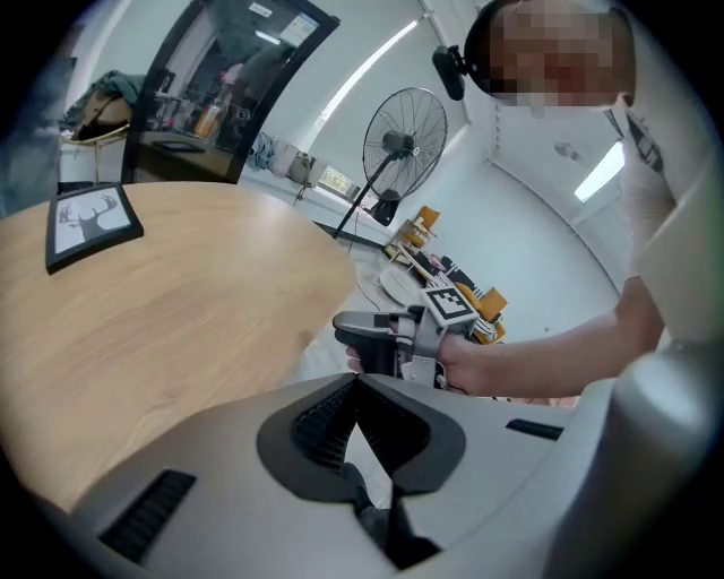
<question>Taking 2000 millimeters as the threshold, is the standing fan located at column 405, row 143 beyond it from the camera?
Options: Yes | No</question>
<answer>No</answer>
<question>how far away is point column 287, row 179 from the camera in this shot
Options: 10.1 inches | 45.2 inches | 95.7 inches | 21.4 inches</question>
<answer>45.2 inches</answer>
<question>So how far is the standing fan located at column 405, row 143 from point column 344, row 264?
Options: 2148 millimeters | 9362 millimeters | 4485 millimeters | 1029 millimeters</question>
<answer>1029 millimeters</answer>
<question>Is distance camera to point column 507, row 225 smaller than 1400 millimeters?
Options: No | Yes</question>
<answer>No</answer>
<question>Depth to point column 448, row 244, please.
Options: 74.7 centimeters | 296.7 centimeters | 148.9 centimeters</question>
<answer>296.7 centimeters</answer>
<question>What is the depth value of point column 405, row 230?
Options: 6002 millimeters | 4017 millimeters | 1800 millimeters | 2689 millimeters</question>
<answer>2689 millimeters</answer>
